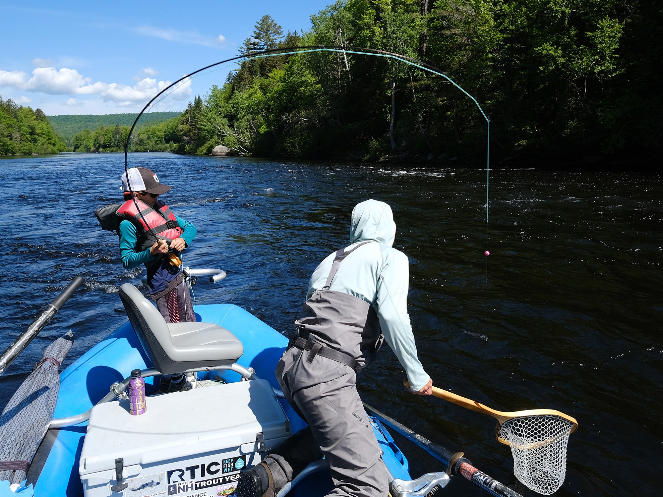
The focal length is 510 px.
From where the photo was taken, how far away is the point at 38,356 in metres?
6.01

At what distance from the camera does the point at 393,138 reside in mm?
34182

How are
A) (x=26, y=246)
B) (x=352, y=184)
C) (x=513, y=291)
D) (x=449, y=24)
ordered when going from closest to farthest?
(x=513, y=291)
(x=26, y=246)
(x=352, y=184)
(x=449, y=24)

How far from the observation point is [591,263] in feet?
28.2

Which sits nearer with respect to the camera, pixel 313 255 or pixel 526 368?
pixel 526 368

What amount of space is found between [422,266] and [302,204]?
800cm

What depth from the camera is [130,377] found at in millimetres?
2919

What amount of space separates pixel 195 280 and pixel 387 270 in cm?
233

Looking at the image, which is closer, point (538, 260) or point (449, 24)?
point (538, 260)

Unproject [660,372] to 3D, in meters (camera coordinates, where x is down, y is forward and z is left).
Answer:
(1.23, 5.13, -3.26)

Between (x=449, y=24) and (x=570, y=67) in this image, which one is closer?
(x=570, y=67)

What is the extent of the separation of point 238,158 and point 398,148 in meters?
18.8

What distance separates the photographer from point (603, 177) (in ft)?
60.3

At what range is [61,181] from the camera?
26.4 meters

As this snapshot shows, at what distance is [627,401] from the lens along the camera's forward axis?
470 centimetres

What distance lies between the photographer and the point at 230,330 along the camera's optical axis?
14.2 feet

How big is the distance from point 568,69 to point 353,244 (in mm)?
22530

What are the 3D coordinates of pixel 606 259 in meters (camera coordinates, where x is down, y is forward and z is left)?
(0.18, 8.76, -4.66)

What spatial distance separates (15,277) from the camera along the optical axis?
9.34 meters

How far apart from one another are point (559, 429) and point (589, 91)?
925 inches

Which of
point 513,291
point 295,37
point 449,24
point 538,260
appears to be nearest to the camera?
point 513,291

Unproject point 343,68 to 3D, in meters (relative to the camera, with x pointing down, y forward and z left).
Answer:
(-14.44, 41.11, -0.93)

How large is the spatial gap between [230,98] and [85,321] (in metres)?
64.0
